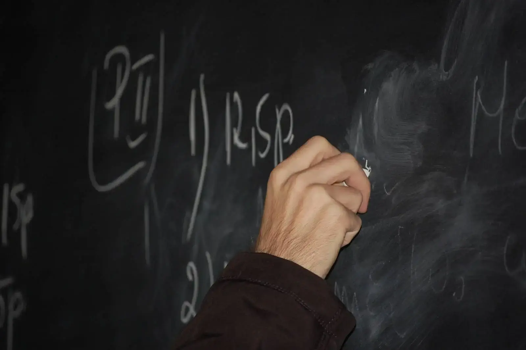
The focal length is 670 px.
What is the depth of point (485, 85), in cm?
74.3
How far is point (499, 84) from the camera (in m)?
0.739
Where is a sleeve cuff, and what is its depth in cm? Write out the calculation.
Location: (294, 288)
Endpoints: (236, 255), (355, 324)
Span in pixels = √((355 − 236)² + (324 − 255)²) = 138 px
Physical span ≈ 12.5 cm
Depth = focal length × physical span / span in pixels = 670 × 12.5 / 138 = 60.7 cm
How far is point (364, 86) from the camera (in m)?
0.784
